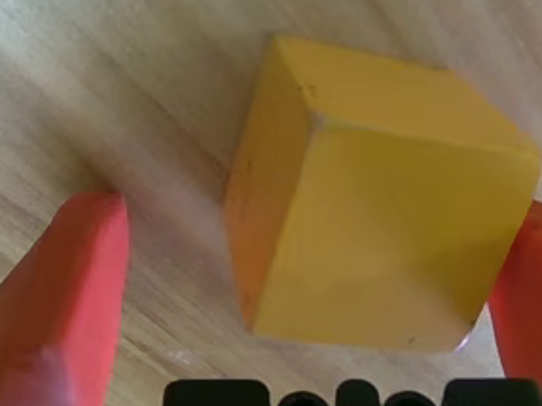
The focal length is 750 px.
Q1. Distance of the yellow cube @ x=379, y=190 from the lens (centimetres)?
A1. ~10.9 cm

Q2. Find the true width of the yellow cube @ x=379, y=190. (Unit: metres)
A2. ~0.052 m

